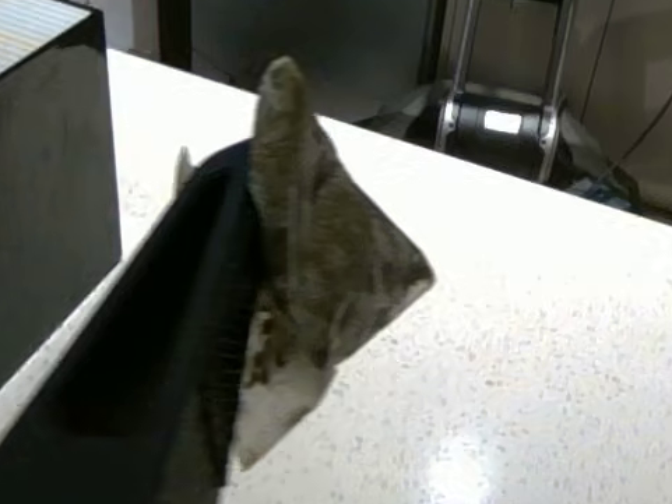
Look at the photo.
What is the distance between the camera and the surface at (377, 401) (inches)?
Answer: 17.9 in
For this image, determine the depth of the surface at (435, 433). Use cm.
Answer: 44.2 cm
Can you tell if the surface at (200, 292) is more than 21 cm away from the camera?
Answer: no
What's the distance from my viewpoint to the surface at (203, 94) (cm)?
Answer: 65.7 cm
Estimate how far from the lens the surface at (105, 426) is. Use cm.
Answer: 8.1 cm
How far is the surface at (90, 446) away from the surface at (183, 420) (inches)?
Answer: 0.3 in
